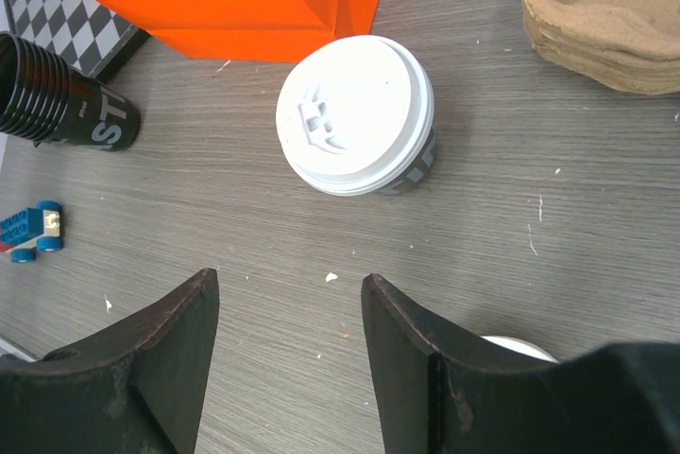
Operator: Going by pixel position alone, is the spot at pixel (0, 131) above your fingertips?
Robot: yes
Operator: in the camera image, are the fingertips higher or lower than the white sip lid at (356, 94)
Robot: lower
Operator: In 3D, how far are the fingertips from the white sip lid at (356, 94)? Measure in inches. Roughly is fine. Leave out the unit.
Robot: 5
